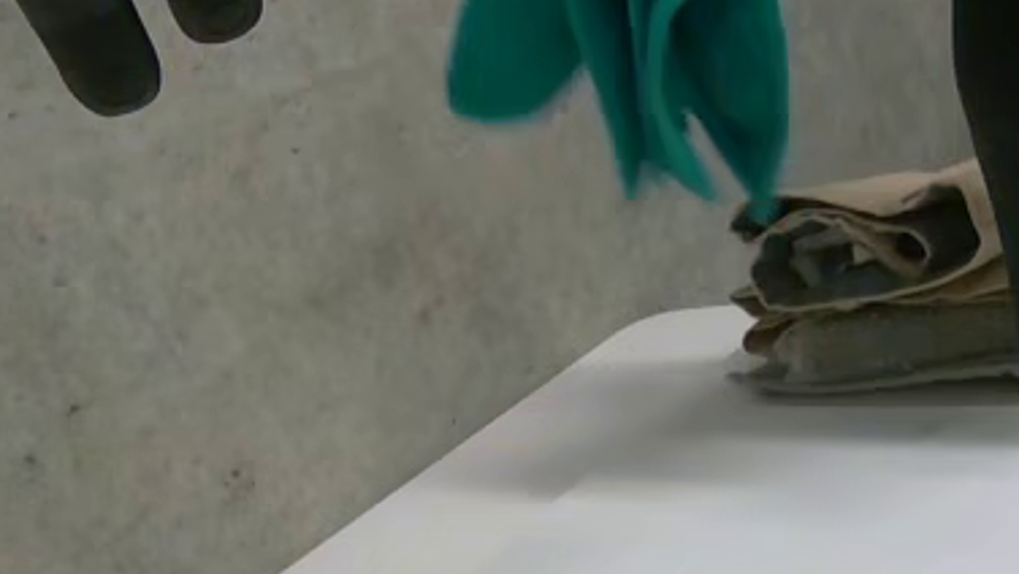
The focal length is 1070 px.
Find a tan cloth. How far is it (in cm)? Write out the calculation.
Location: (882, 288)
Endpoints: (853, 183), (887, 385)
Apparent size = sqrt((887 - 853)^2 + (385 - 183)^2) = 205 px
Actual size: about 12.2 cm
Depth = focal length * actual size / apparent size = 1070 * 12.2 / 205 = 63.7 cm
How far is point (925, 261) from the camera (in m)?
0.601
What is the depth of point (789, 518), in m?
0.550
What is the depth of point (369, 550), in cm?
72.0
